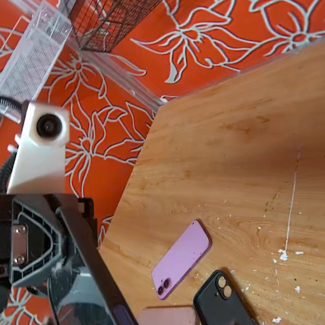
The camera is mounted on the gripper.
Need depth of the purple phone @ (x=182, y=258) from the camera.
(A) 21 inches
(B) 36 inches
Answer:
A
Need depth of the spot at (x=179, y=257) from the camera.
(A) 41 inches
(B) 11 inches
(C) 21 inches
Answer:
C
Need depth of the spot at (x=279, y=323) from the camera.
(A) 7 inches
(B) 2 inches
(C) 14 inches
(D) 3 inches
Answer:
C
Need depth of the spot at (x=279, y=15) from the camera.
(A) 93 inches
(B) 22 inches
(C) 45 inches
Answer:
B
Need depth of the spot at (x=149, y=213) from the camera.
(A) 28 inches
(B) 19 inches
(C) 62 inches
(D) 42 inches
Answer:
A
